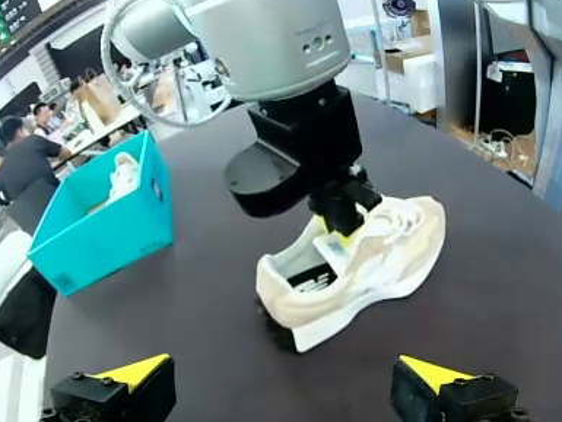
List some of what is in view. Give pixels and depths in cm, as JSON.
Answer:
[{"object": "shoe", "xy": [370, 266], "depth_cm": 32.8}]

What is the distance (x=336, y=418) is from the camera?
0.272 meters

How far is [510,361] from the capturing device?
0.253m

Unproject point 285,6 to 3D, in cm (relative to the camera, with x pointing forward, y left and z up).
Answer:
(14.4, -0.2, 11.4)

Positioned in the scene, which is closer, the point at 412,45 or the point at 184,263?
the point at 184,263

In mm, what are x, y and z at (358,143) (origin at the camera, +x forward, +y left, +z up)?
(250, -64, 57)

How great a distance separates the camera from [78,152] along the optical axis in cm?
185.1

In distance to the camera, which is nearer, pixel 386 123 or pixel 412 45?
pixel 386 123

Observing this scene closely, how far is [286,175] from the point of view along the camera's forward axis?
0.740ft

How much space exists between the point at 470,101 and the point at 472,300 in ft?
7.034

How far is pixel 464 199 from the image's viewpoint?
0.470 meters

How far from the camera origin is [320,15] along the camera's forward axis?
0.155 m

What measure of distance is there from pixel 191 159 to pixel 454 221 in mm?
704

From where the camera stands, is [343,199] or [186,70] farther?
[186,70]

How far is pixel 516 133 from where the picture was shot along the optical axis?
5.873ft

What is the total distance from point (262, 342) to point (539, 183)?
894 mm

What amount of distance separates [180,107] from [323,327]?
2.916m

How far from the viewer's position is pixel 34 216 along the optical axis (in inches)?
56.95
